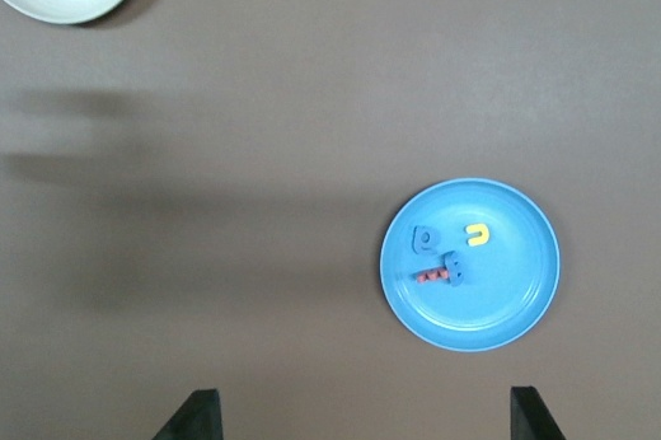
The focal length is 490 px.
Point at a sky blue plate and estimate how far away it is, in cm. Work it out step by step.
Pixel: (502, 295)
Opposite edges: (380, 264), (558, 264)
Size in pixels = 558 - 380 = 178 px
Actual size ≈ 19.7 cm
Depth = focal length * actual size / size in pixels = 490 * 19.7 / 178 = 54.2 cm
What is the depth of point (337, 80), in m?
0.54
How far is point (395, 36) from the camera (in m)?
0.53
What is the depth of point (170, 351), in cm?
60.1
